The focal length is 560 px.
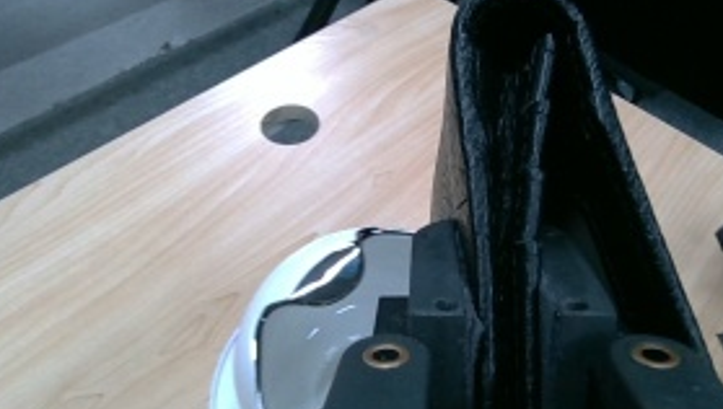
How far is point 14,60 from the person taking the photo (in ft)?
5.01

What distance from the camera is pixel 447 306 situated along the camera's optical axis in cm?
7.8

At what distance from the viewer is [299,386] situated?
251mm

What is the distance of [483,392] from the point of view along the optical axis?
0.251 feet

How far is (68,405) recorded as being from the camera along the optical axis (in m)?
0.35

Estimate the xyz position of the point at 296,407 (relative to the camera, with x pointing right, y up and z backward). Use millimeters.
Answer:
(-28, -89, -247)

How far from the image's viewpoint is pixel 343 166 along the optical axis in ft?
1.54

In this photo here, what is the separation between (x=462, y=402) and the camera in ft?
0.25

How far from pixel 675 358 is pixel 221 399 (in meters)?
0.31

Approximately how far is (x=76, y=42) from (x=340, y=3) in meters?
0.73

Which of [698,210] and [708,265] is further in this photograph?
[698,210]

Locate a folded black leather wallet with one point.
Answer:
(529, 146)

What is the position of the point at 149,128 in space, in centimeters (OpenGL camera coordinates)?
(-17.5, 6.3, -49.8)

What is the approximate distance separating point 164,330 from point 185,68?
4.114 feet

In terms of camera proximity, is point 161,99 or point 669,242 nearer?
point 669,242

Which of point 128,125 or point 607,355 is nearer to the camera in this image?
point 607,355

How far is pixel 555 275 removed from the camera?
0.08 metres

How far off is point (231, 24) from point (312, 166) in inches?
50.78
